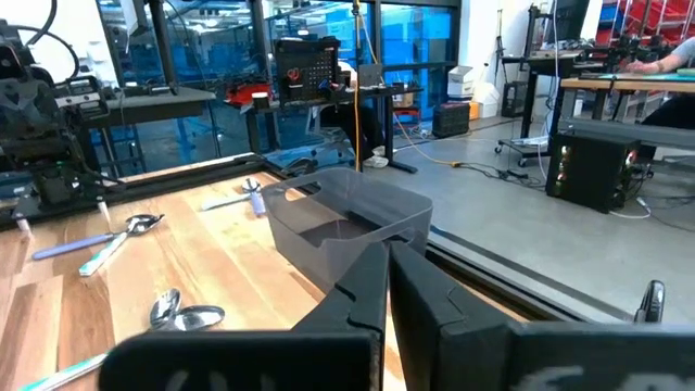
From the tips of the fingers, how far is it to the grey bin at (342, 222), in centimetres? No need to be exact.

41cm away.

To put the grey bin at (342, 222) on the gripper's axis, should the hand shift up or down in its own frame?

Shift down.

